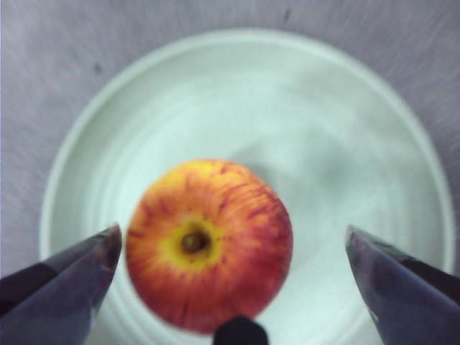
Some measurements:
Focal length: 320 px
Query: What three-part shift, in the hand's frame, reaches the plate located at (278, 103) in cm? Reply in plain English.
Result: 2.5 cm to the right, 4.1 cm up and 7.7 cm forward.
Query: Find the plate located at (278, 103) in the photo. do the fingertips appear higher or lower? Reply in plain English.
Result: The fingertips are lower in the photo.
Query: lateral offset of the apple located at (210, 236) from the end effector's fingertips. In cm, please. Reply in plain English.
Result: Looks like 1.0 cm to the left.
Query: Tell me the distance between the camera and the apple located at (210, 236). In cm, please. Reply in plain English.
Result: Around 12.2 cm.
